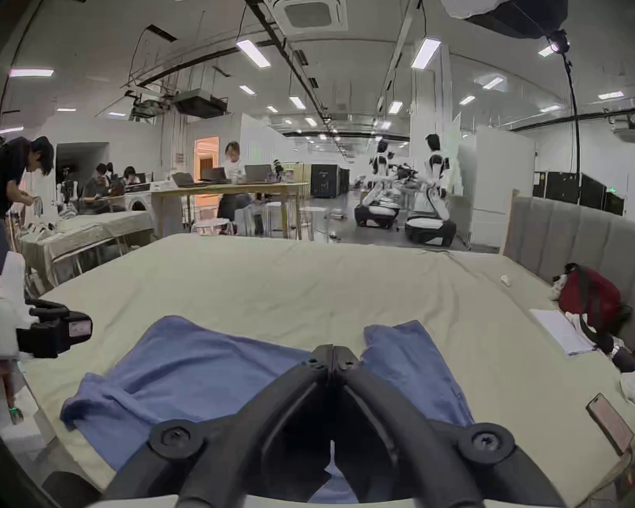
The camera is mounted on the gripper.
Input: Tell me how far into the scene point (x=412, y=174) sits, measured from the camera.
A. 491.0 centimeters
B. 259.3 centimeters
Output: B
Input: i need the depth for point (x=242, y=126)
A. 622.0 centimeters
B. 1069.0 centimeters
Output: A
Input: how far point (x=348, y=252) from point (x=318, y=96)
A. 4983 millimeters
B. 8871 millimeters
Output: B
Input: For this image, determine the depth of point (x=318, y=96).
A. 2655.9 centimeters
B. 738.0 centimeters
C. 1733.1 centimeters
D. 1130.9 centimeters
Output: B
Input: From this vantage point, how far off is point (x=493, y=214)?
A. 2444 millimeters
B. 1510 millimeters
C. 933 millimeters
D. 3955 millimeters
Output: A
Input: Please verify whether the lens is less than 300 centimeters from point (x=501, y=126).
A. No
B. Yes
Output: A
